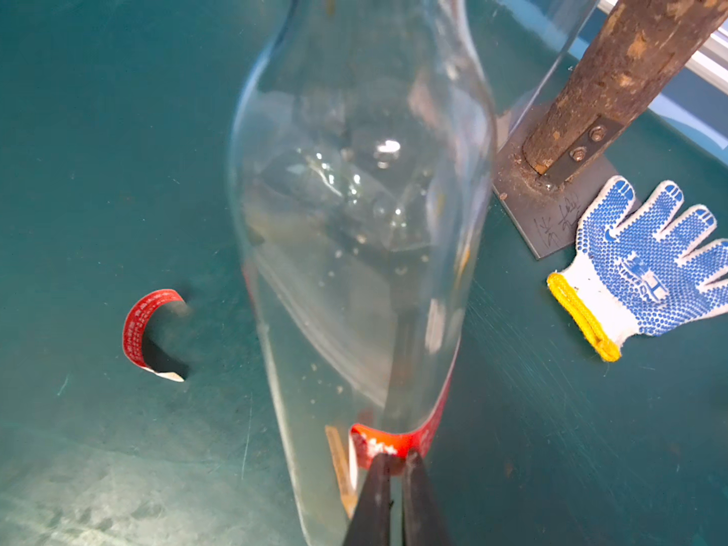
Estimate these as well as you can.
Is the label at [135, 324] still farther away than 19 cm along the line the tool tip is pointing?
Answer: Nope
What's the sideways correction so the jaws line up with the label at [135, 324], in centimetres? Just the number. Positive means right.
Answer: -15.9
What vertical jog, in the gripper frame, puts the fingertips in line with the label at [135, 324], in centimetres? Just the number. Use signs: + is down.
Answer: 2.7
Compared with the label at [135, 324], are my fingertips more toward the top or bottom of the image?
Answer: Bottom
